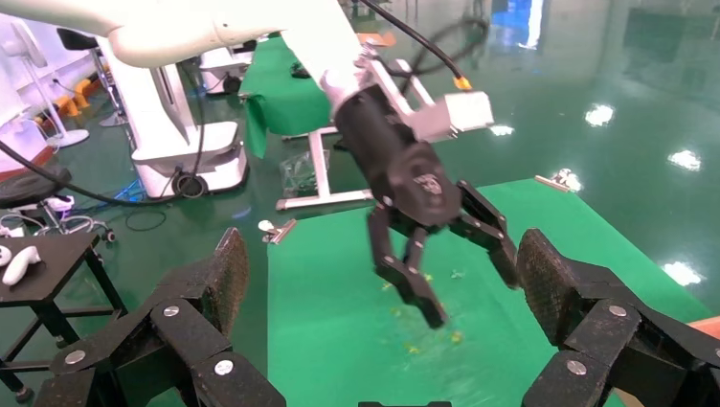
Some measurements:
Query: camera to the spot at (460,252) distance pls
Reply in plain English.
Result: Roughly 2.3 feet from the viewpoint.
Query: Depth of the spot at (5,33) from the viewer? Reply in plain English.
Result: 10.6 feet from the camera.
Query: Camera distance of the spot at (643,185)? Reply in plain English.
Result: About 6.5 feet from the camera.
Query: What's the distance from my viewpoint to the spot at (251,85)? Reply in plain English.
Result: I'd say 6.4 feet.
Query: Find the depth of the spot at (13,30). Reply in plain English.
Result: It's roughly 10.7 feet from the lens.
Query: What's the depth of the spot at (587,124) in this frame? Reply in plain English.
Result: The spot at (587,124) sits about 8.4 feet away.
